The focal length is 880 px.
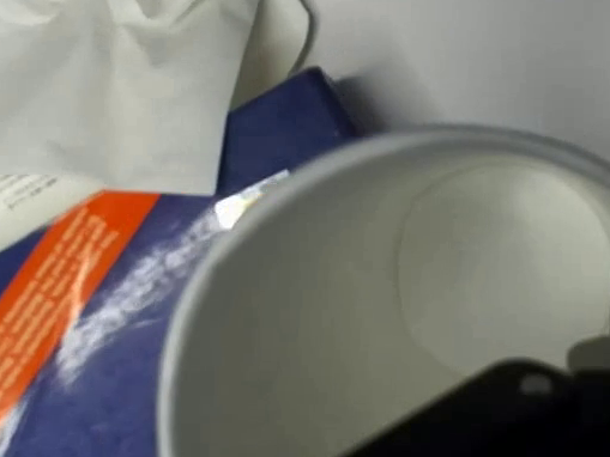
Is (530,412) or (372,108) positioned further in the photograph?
(372,108)

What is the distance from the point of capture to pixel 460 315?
8.55 inches

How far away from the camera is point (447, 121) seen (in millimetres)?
321

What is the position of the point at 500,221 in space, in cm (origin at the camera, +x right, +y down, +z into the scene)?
(4.7, -0.2, 21.0)

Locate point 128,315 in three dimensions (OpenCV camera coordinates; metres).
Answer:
(-0.054, 0.028, 0.300)

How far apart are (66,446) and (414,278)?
14.5 cm

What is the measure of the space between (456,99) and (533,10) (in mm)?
44

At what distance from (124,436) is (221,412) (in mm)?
139

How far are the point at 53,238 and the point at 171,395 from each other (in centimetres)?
15.6

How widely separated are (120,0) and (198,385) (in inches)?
7.43

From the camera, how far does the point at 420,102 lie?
323mm

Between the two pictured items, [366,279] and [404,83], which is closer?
[366,279]

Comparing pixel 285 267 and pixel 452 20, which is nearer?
pixel 285 267

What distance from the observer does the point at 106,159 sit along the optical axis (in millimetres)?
301

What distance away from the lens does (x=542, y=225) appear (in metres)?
0.207

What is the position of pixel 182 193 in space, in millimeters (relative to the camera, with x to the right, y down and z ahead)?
(-37, -11, 291)

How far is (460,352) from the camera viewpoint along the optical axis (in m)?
0.219

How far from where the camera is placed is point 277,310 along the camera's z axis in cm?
18.5

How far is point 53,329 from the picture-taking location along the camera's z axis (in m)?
0.305

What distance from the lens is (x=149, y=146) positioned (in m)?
0.299

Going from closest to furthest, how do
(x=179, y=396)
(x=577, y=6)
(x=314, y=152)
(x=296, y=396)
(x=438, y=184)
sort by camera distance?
(x=179, y=396), (x=296, y=396), (x=438, y=184), (x=314, y=152), (x=577, y=6)

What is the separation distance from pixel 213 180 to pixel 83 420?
89mm

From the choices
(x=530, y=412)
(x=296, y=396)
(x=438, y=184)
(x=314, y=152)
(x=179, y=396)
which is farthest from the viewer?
(x=314, y=152)
